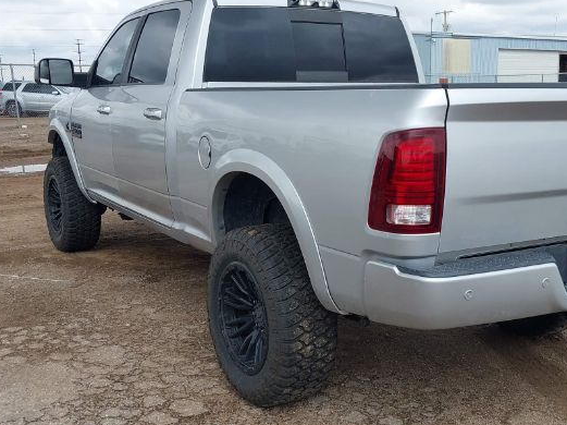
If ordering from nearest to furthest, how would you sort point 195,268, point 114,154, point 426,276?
1. point 426,276
2. point 114,154
3. point 195,268

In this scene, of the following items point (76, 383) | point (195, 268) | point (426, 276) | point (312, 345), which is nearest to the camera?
point (426, 276)

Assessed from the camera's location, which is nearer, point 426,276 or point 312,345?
point 426,276

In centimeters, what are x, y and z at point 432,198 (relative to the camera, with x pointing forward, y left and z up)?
(266, -54, 5)

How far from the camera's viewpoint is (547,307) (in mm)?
2892

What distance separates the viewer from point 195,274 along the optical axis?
577 centimetres

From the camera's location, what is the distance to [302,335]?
315 centimetres

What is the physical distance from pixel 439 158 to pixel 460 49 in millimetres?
31293

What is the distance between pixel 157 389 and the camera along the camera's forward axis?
12.1ft

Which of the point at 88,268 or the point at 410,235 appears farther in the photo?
the point at 88,268

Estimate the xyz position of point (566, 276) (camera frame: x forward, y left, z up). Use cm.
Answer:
(302, -117, -26)

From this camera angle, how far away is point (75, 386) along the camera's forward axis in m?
3.73

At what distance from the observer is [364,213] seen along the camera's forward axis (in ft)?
9.11

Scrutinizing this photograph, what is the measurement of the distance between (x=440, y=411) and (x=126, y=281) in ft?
9.47

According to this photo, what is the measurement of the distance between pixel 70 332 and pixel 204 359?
0.95 metres

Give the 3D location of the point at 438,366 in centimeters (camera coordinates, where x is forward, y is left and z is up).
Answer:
(390, -82, -82)

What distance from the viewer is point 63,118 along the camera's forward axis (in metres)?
6.11

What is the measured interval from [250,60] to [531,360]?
2.35 metres

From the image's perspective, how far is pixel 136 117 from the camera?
15.3ft

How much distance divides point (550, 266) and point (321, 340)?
1.00m

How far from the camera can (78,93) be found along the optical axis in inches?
232

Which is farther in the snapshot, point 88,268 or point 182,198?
point 88,268

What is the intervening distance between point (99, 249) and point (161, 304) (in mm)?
1880
